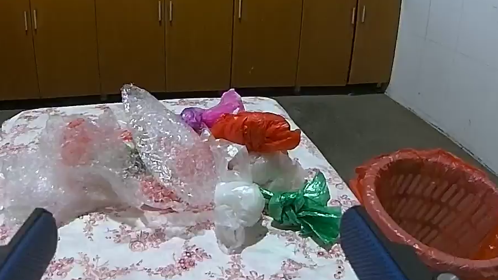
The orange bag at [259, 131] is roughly 0.049 metres across.
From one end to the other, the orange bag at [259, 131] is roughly 0.118 metres.
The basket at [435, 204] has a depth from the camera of 0.501 metres.
